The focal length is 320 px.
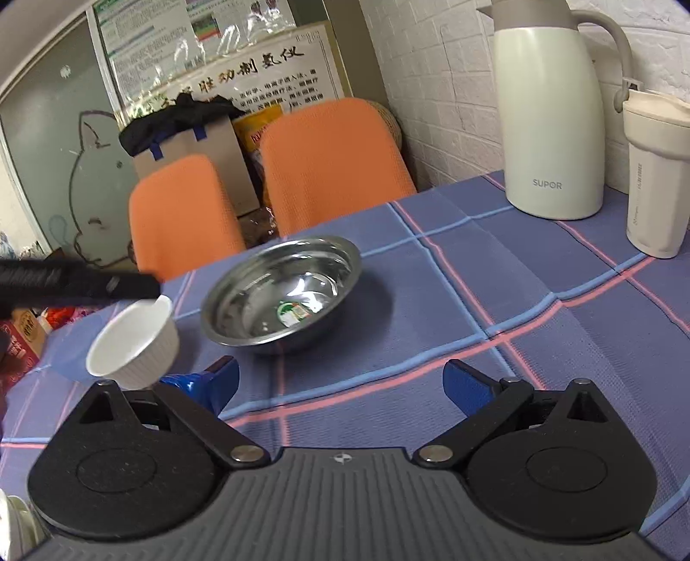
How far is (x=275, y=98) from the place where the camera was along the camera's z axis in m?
1.09

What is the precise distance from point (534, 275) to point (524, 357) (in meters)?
0.09

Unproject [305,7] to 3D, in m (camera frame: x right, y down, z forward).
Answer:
(-0.153, -1.041, 0.887)

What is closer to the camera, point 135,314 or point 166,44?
point 135,314

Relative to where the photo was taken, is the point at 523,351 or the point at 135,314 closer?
the point at 523,351

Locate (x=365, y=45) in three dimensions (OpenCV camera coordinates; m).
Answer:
(0.076, -0.920, 1.010)

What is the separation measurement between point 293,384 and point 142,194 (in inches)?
33.55

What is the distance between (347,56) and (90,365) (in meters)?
1.27

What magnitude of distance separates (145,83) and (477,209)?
134.8 centimetres

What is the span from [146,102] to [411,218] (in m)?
1.27

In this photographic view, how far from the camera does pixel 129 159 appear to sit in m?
1.12

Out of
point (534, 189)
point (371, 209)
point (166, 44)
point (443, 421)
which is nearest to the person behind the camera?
point (443, 421)

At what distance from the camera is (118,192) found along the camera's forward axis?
119.0 cm

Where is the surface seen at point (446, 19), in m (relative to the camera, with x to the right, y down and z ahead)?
(0.213, -0.555, 0.488)

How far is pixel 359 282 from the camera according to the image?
0.995 ft

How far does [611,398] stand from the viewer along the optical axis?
5.17 inches

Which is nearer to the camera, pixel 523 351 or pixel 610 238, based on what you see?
pixel 523 351

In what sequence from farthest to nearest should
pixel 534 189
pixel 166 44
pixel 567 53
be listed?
pixel 166 44
pixel 534 189
pixel 567 53

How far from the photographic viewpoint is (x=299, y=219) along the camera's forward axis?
837mm

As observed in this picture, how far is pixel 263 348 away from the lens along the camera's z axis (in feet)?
0.72

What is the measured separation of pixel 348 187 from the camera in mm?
829

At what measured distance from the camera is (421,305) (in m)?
0.25

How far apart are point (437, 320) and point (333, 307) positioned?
80 mm
